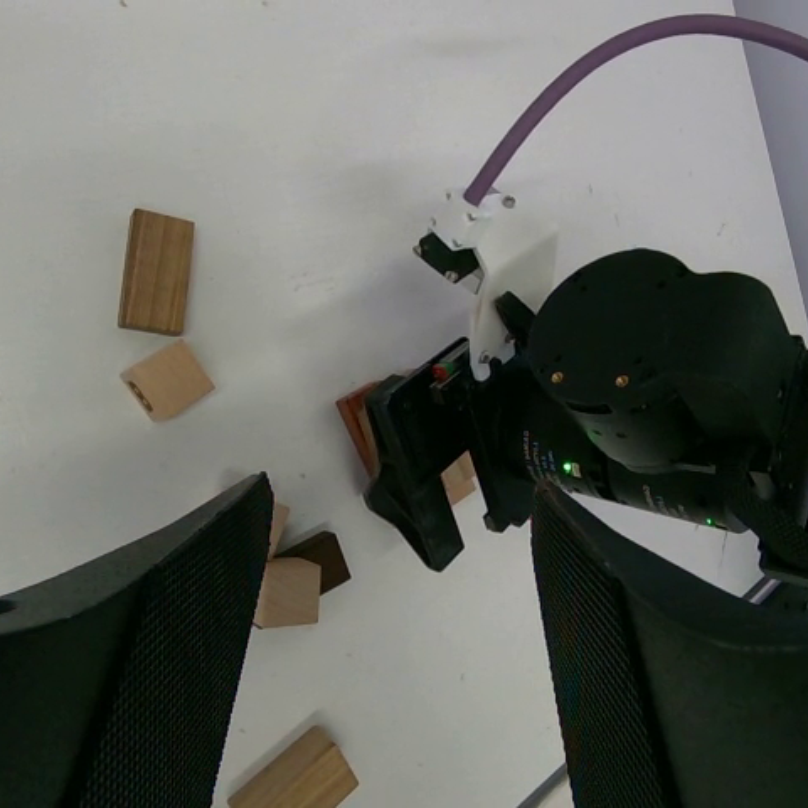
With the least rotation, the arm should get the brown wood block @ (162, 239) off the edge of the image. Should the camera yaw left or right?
Right.

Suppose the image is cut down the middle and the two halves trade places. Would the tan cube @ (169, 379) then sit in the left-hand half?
No.

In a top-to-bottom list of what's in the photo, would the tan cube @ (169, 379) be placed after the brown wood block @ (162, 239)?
Yes.

